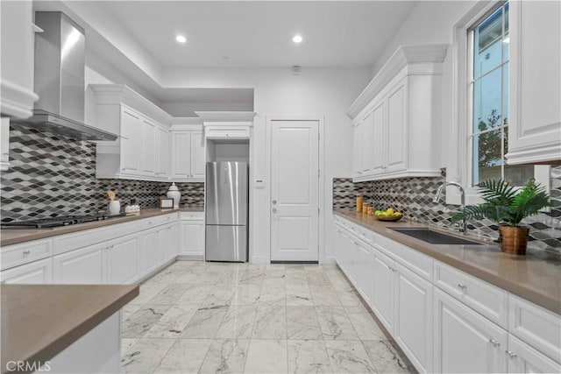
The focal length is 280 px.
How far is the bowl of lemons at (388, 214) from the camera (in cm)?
304.1
